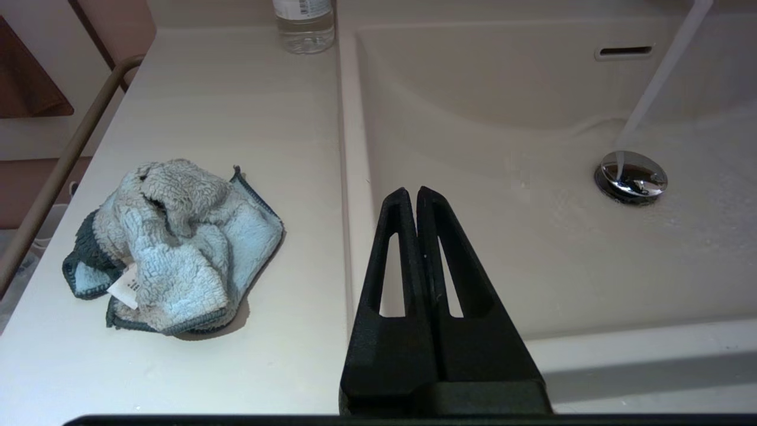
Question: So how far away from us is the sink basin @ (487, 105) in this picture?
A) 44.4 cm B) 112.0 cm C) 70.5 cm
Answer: A)

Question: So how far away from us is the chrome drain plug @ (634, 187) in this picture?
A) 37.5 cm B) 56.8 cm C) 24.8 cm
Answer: A)

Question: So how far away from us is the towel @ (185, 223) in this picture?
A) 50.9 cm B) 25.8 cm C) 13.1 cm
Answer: B)

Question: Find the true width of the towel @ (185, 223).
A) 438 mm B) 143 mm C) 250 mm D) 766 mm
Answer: B)

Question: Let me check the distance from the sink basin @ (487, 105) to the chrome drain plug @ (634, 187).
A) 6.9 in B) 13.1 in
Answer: A)

